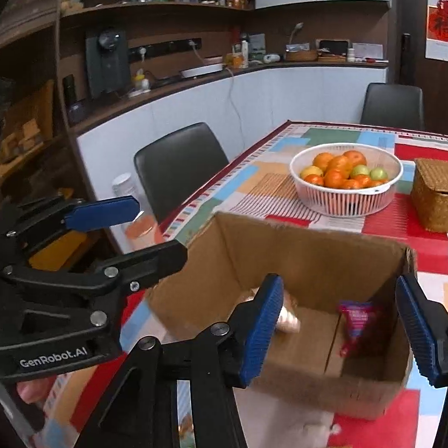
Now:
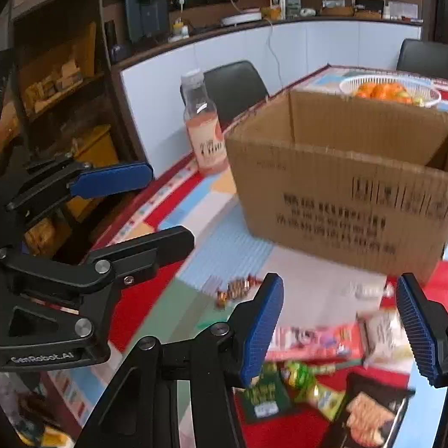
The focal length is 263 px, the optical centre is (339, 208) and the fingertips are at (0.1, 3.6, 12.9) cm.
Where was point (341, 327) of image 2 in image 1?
out of view
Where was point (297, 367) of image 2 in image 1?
out of view
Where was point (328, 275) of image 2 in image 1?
[270, 409]
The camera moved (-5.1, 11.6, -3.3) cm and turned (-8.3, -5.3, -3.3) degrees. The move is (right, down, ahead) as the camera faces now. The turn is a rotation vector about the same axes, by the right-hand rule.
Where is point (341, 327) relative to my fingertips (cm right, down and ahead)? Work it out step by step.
In image 1: out of view, so can't triangulate
Depth by eye ≈ 24.0 cm
Right of the camera ≈ 0.2 cm
Down from the camera ≈ 11.7 cm
From the fingertips = (right, down, depth) − fingertips = (0.2, 11.7, 24.0) − (0.1, 3.6, 12.9) = (0.1, 8.1, 11.1) cm
Would closing now pinch that exact spot? no
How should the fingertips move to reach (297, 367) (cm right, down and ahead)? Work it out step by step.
In image 1: out of view, so can't triangulate
Depth by eye ≈ 19.7 cm
Right of the camera ≈ -3.6 cm
Down from the camera ≈ 13.9 cm
From the fingertips = (right, down, depth) − fingertips = (-3.6, 13.9, 19.7) − (0.1, 3.6, 12.9) = (-3.7, 10.3, 6.8) cm
Would closing now pinch that exact spot? no
